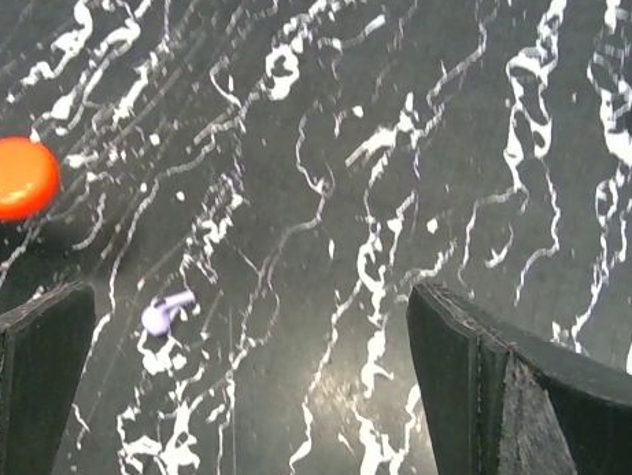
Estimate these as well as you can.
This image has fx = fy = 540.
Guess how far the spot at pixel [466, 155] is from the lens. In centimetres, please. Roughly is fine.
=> Approximately 33 cm
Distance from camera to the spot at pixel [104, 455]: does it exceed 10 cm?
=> Yes
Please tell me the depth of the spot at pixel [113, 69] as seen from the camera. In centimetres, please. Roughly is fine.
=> Approximately 38 cm
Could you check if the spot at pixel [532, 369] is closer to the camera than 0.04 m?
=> No
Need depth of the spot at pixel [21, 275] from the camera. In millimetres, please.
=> Approximately 327 mm
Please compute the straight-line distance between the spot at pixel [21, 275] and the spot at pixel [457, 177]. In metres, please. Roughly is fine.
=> Approximately 0.28 m
